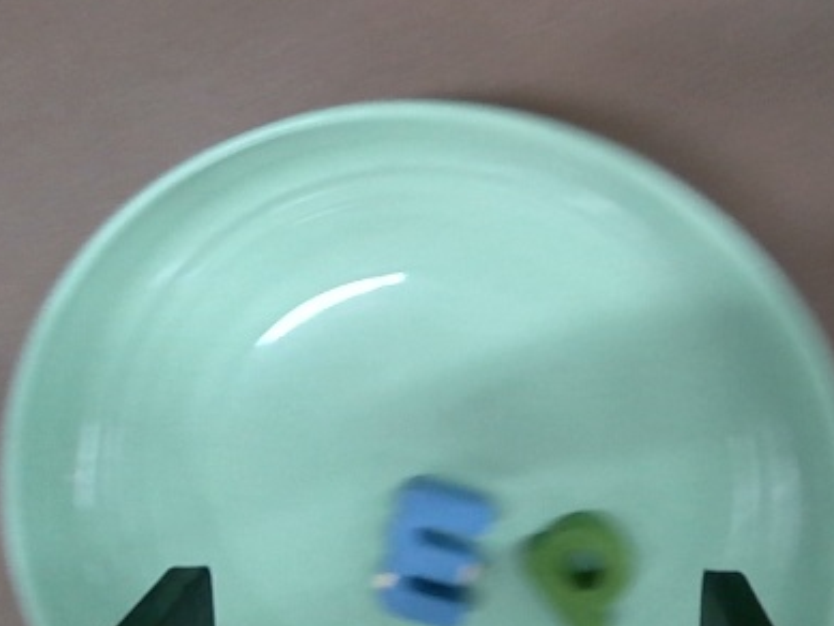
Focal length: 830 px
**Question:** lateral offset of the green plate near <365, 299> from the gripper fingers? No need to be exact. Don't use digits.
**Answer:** Left by twenty-five millimetres

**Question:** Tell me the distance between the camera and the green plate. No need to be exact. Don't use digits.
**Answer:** Two hundred three millimetres

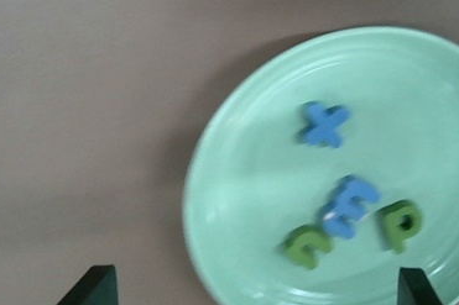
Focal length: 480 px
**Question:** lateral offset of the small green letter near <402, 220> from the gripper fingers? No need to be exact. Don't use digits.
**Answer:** Right by eighty-four millimetres

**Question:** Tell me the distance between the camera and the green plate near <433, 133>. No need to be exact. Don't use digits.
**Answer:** Two hundred ninety-two millimetres

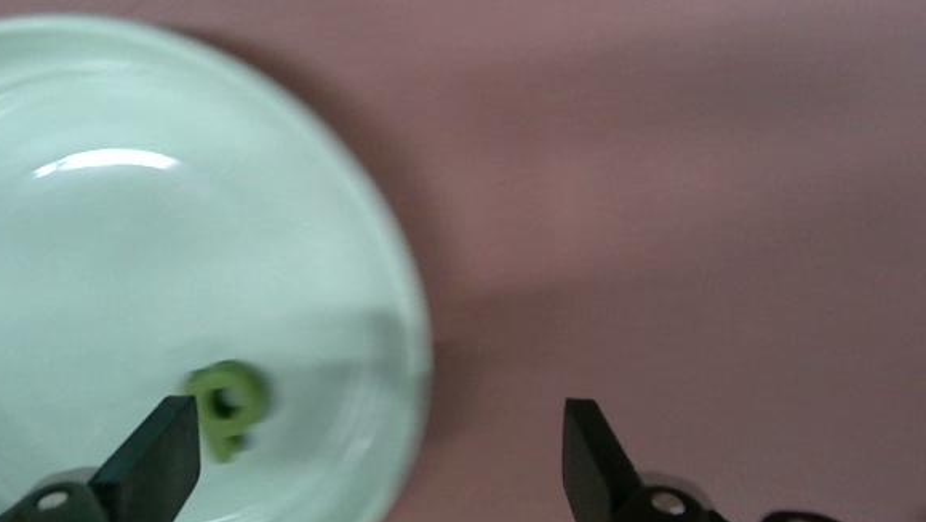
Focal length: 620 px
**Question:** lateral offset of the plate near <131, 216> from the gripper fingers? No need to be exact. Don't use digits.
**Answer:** Left by eighty-two millimetres

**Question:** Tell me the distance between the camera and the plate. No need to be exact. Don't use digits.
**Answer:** One hundred ninety-eight millimetres

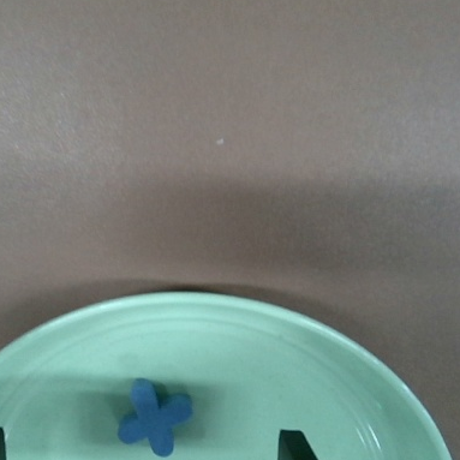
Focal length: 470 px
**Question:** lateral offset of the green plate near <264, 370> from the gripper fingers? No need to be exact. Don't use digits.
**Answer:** Right by forty-six millimetres

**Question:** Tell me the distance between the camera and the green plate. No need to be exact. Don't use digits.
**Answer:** One hundred seventy-four millimetres

